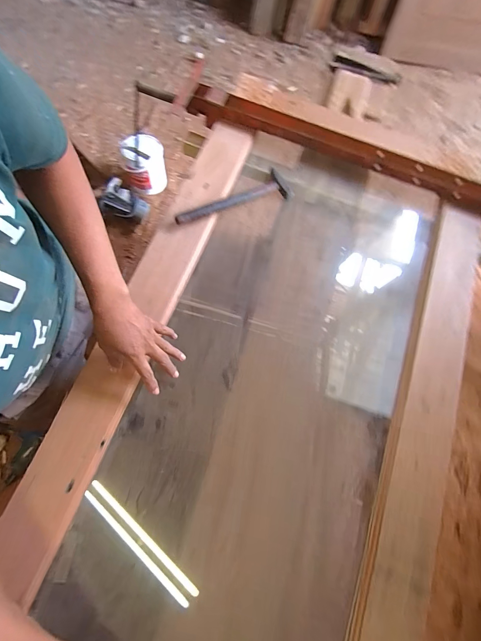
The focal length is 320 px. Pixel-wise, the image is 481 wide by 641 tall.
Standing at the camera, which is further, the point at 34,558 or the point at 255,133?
the point at 255,133

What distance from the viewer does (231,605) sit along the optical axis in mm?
632

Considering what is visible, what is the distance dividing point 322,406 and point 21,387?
0.761 metres

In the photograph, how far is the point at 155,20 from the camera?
2.040 meters

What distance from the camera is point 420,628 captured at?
0.498m

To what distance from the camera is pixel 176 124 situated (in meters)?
1.773

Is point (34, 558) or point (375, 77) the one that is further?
point (375, 77)

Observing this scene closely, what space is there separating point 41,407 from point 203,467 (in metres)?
0.355

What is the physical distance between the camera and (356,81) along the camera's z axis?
1028mm

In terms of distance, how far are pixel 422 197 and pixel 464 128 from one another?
5.078 feet

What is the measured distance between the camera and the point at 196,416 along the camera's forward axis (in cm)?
59.3

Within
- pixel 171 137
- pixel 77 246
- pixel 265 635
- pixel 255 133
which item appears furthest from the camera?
pixel 171 137

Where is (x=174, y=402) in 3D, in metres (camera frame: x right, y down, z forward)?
(-0.132, 0.159, 0.598)

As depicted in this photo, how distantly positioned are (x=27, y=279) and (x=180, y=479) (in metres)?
0.437

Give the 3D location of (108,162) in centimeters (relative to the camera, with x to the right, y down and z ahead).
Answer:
(-71.2, -83.2, 162.4)

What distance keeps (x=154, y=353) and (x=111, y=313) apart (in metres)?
0.107

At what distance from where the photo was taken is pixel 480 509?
80.3 cm

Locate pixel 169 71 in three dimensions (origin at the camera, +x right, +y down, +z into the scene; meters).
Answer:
(-0.460, -1.551, 1.962)

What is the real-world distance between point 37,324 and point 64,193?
171 mm

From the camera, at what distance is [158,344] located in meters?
0.542

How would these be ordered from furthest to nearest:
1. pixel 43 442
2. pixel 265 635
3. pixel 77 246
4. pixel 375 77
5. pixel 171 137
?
pixel 171 137
pixel 375 77
pixel 265 635
pixel 43 442
pixel 77 246

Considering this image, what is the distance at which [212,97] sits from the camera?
782mm

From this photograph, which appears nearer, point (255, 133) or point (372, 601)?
point (372, 601)
